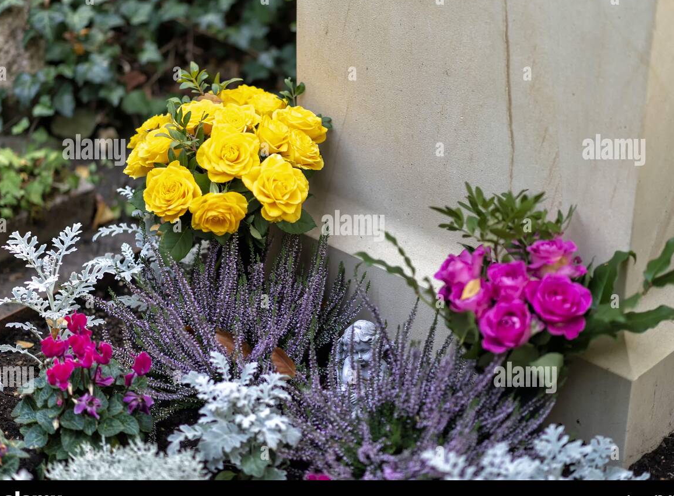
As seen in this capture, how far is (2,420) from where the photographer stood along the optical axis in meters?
2.71

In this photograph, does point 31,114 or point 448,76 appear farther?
point 31,114

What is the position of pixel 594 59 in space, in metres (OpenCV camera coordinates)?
(0.66, -0.49, 2.12)

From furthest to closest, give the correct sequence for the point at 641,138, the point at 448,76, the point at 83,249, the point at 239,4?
the point at 239,4, the point at 83,249, the point at 448,76, the point at 641,138

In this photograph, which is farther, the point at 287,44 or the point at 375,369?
the point at 287,44

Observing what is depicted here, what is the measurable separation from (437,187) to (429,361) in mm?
596

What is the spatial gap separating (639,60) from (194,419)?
169 cm

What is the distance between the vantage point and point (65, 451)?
233cm

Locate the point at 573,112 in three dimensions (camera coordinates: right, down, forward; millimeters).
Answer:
(636, -364, 2205)

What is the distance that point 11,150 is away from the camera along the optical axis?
424 centimetres

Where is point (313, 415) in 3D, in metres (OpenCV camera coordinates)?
(-0.07, 0.47, 2.33)

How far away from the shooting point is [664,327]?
2325 millimetres

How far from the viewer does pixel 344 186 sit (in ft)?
9.71

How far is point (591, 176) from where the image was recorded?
2.21 metres

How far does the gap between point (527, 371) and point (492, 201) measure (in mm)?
466

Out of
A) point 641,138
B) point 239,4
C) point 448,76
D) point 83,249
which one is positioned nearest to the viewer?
point 641,138

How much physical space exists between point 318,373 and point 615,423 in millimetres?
938

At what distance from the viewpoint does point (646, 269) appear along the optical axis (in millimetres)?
2079

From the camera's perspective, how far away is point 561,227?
7.42ft

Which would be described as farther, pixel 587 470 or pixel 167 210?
pixel 167 210

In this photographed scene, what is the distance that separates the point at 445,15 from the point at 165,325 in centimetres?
130

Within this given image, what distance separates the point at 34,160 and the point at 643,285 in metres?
3.00

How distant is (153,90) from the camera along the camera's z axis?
5.12 m
